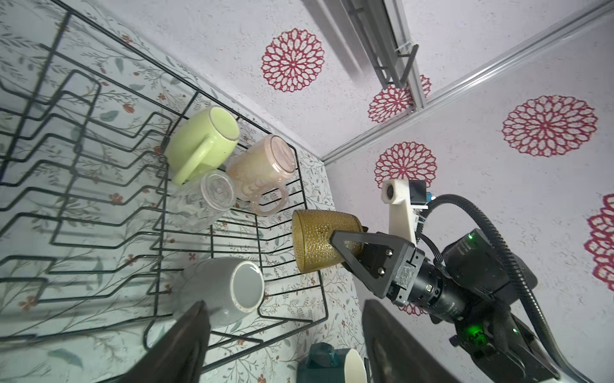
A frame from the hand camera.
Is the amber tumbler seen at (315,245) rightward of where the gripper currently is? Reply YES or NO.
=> YES
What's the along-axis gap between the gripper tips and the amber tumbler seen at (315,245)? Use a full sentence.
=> In the pointing direction, the distance still to close between the jaws and the amber tumbler seen at (315,245) is 0.125 m.
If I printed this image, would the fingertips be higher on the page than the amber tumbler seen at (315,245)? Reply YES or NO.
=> NO.
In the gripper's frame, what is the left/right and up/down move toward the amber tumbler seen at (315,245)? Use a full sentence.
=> The in-plane displacement from the gripper axis to the amber tumbler seen at (315,245) amounts to 0.026 m right and 0.072 m down.
